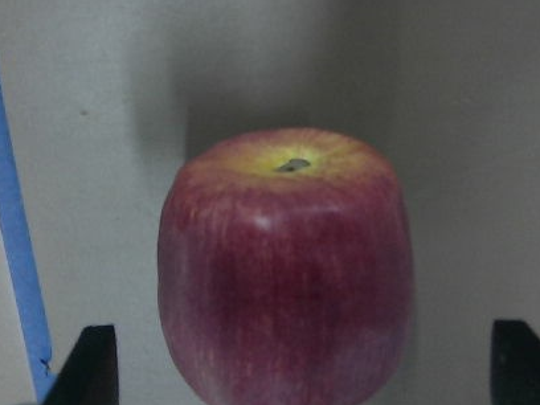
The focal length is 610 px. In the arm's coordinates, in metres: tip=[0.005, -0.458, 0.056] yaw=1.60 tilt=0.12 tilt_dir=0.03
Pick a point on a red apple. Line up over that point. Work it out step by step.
Red apple: at (283, 273)
Spot straight below the gripper: (300, 336)
Offset right in the picture ~ -0.005 m
Offset up in the picture ~ 0.023 m
Picture right, in the arm's axes = (cos(yaw), sin(yaw)) = (cos(1.60), sin(1.60)) = (-0.029, 1.000)
Picture up, in the arm's axes = (-sin(yaw), cos(yaw)) = (-1.000, -0.029)
Move = offset right * picture right + offset up * picture up = -0.005 * (-0.029, 1.000) + 0.023 * (-1.000, -0.029) = (-0.023, -0.006) m
Target = tip + move = (0.005, -0.458) + (-0.023, -0.006) = (-0.018, -0.464) m
Distance to move = sqrt((-0.023)**2 + (-0.006)**2) = 0.024 m
Lined up already (within 0.02 m)? 0.024 >= 0.02, so no
